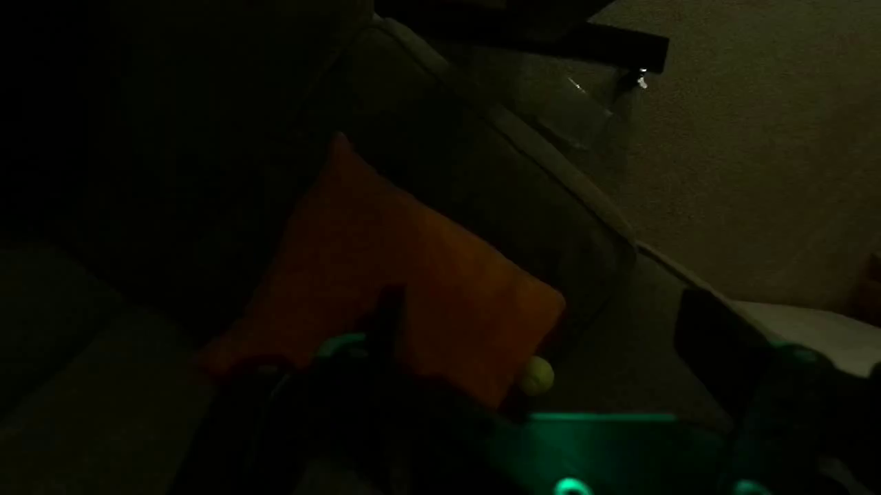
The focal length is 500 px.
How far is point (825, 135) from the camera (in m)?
1.226
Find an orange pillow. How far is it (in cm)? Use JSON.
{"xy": [368, 241], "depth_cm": 66.4}
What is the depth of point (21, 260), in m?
0.663
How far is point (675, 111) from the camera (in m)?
1.192
